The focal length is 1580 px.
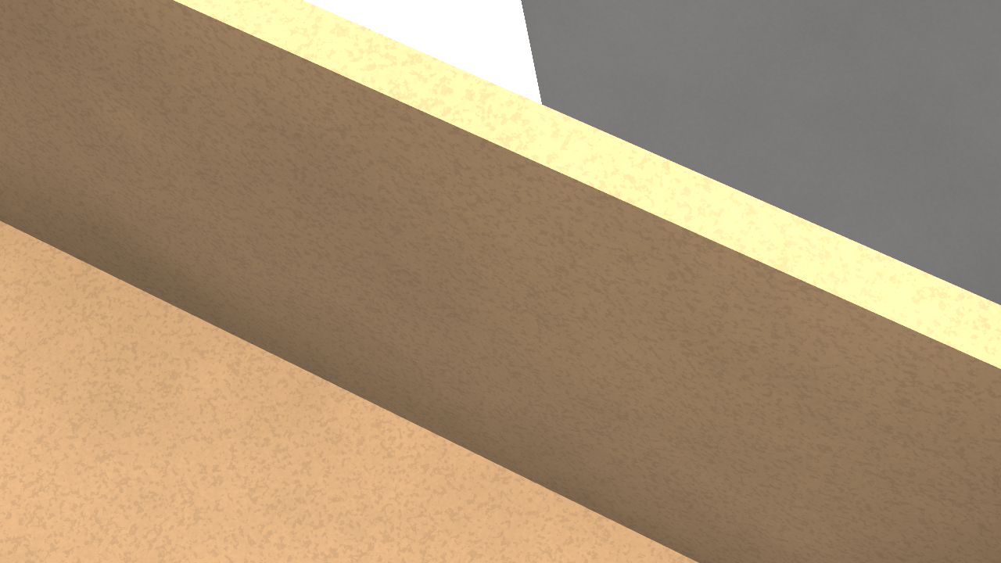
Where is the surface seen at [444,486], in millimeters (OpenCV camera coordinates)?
(-11, 40, 310)

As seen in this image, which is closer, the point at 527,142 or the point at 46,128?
the point at 527,142

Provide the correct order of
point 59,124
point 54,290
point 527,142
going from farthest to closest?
1. point 54,290
2. point 59,124
3. point 527,142

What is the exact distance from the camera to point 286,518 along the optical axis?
0.306 m

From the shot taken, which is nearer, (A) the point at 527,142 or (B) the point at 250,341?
(A) the point at 527,142

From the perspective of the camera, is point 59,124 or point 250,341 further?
point 250,341

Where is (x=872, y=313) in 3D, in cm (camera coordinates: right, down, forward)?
(4.7, 0.4, 19.8)

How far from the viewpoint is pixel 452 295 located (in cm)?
25.5

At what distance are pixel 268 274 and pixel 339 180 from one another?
0.169 feet

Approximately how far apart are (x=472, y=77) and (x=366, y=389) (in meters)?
0.113

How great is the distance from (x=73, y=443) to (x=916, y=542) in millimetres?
163

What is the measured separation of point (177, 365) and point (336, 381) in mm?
33

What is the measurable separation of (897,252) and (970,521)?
0.116 m

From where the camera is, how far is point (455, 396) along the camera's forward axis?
29.2cm

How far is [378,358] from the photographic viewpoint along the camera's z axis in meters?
0.295

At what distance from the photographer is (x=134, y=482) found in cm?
30.9

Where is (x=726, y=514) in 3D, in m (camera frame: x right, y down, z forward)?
(0.039, 0.041, 0.276)

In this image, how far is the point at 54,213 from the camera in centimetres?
31.5

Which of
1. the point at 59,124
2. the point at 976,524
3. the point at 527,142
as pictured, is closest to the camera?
the point at 527,142

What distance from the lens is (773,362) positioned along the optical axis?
0.221 metres

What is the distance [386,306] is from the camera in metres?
0.272

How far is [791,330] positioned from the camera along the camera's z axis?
0.212 metres

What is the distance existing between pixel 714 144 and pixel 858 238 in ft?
0.124
